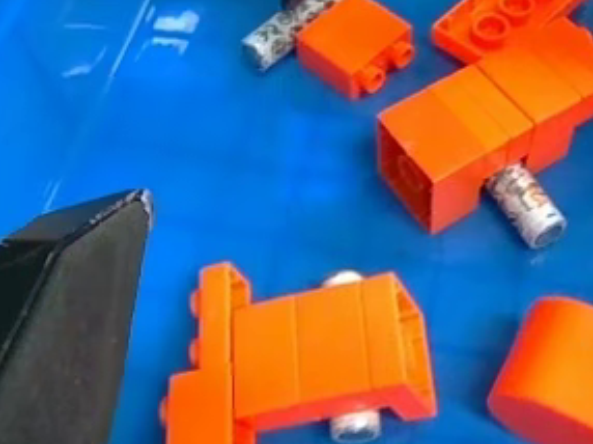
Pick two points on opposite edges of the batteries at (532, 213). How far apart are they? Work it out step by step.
True size: about 2.5 cm
Endpoints: (500, 170), (552, 240)
Size in pixels = sqrt((552 - 500)^2 + (240 - 170)^2) = 87 px
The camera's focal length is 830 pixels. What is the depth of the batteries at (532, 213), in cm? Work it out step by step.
Depth = focal length * true size / size in pixels = 830 * 2.5 / 87 = 23.9 cm
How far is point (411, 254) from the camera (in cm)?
23.9
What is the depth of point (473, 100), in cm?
23.6
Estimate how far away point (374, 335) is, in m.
0.196
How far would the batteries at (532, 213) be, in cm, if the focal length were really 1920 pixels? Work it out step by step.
Depth = focal length * true size / size in pixels = 1920 * 2.5 / 87 = 55.2 cm
